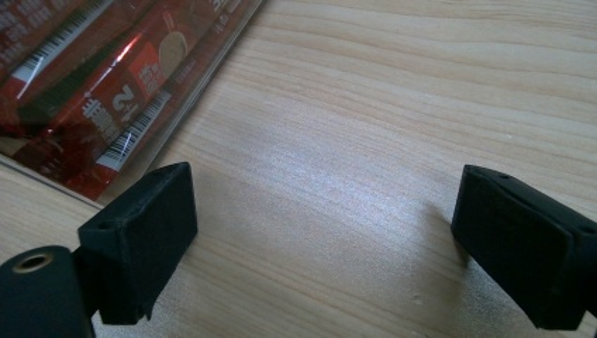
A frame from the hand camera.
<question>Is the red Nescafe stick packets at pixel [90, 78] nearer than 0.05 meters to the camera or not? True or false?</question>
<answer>false</answer>
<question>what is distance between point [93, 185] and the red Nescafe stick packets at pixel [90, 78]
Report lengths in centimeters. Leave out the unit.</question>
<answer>3.9</answer>
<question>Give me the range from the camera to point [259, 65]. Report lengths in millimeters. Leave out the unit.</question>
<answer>164</answer>
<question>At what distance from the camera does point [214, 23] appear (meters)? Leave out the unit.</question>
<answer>0.155</answer>
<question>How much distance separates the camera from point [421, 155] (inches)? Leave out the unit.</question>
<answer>5.3</answer>
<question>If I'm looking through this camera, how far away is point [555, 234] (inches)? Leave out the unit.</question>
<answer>2.5</answer>
